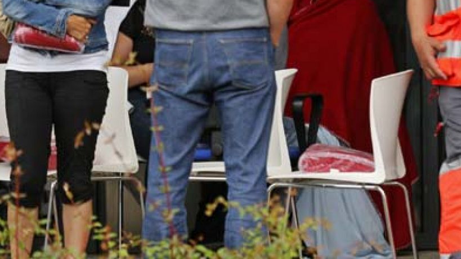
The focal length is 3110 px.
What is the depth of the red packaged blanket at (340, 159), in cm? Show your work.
Edges: (298, 158), (373, 159)
Real size ≈ 30.7 cm
Size in pixels = √((373 - 298)² + (159 - 158)²) = 75 px
Distance from the camera = focal length × real size / size in pixels = 3110 × 30.7 / 75 = 1273.0 cm
